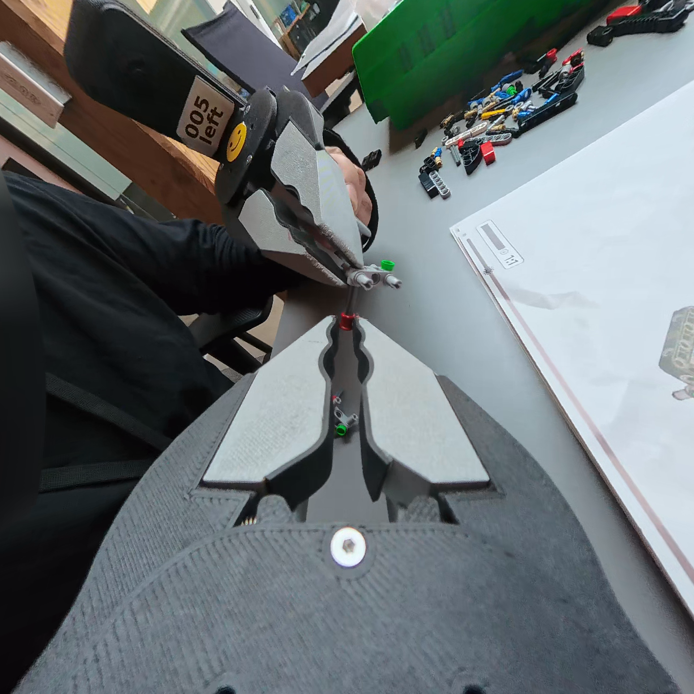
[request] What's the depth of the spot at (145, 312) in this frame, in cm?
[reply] Somewhere near 31.8 centimetres.
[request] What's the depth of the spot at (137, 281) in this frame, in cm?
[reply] Somewhere near 31.8 centimetres.
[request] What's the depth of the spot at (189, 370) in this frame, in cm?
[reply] Somewhere near 32.3 centimetres.
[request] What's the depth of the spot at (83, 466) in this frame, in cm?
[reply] Somewhere near 22.6 centimetres.
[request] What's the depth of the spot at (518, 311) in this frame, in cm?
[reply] Somewhere near 16.6 centimetres.
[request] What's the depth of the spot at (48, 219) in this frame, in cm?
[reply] Somewhere near 27.0 centimetres.
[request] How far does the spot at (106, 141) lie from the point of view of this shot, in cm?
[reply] About 68.9 centimetres from the camera.
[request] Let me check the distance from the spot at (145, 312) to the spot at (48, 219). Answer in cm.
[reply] It comes to 11.0 centimetres.
